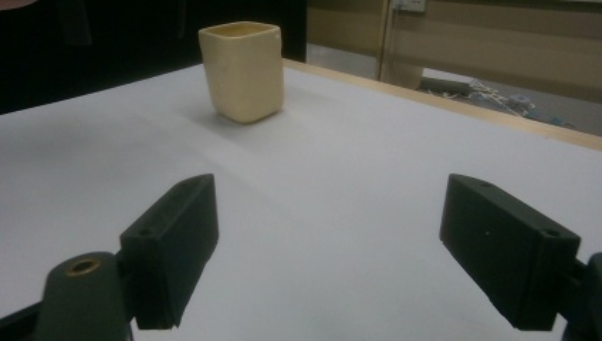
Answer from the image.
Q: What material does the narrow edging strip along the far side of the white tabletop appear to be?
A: Light-coloured wood
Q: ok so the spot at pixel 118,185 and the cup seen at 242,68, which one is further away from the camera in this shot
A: The cup seen at 242,68.
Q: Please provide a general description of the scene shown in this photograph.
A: The photograph shows a mostly bare white tabletop, with a cream-coloured, cup-like container standing near its far left side. Two dark gripper fingers extend into the foreground from the left and right. Beyond the table are a dark area on the left and, on the right, a beige background with a tangle of pale cables below.
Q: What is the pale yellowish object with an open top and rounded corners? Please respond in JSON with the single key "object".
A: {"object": "cup-like container"}
